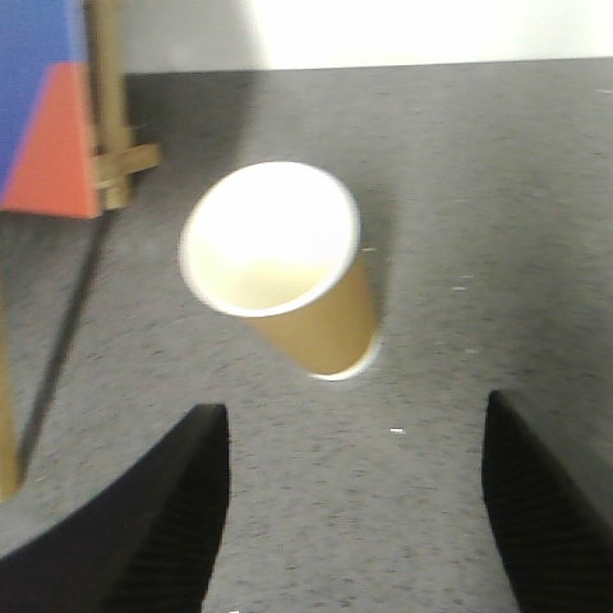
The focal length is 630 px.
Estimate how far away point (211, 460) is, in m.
0.105
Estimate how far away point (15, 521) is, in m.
0.411
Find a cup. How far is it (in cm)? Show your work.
Position in the image: (270, 239)
Edge pixels: (255, 327), (346, 188)
Size in pixels = sqrt((346 - 255)^2 + (327 - 188)^2) = 166 px
Physical size: about 8.4 cm
Distance from the camera = focal length * physical size / size in pixels = 630 * 8.4 / 166 = 31.9 cm
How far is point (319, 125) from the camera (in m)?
0.531
